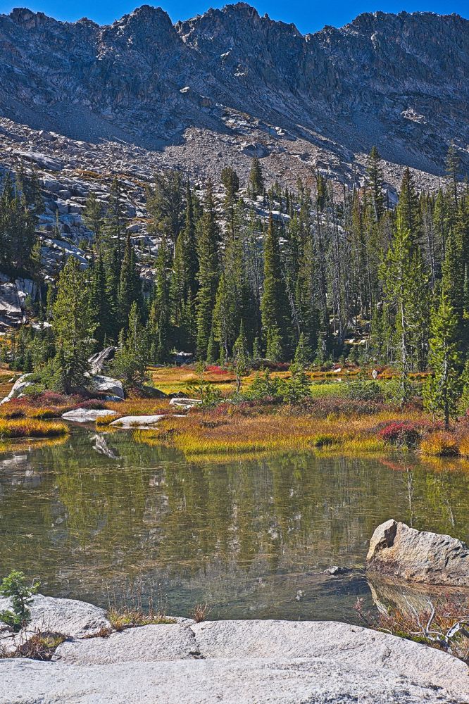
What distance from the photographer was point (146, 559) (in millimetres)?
10711

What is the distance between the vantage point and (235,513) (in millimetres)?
14086

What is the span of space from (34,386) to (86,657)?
41549 mm

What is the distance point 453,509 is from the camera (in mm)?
13914

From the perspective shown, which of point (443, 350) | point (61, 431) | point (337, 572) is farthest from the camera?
point (61, 431)

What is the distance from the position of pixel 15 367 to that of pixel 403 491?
58854 mm

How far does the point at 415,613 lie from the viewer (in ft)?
24.4

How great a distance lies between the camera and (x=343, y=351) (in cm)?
7619

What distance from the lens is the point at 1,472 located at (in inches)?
807

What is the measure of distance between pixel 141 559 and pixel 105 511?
164 inches

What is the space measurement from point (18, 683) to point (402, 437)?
71.5 ft

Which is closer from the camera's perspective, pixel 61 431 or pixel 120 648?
pixel 120 648

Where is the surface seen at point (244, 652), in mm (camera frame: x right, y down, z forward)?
(126, 3717, 6410)

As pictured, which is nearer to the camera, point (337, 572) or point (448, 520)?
point (337, 572)

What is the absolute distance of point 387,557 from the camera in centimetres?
990

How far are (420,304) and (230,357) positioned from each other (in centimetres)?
3272

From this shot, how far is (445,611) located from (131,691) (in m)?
5.02

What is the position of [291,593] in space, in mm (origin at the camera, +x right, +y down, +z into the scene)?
(983, 4133, 8875)

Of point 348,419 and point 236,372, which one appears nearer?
point 348,419

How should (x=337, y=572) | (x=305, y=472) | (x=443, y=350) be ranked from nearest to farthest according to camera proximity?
(x=337, y=572) → (x=305, y=472) → (x=443, y=350)

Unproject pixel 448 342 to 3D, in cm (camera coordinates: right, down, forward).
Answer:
(1125, -50, 2717)

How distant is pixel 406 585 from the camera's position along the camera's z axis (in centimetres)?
927

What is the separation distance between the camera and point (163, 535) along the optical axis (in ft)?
40.2
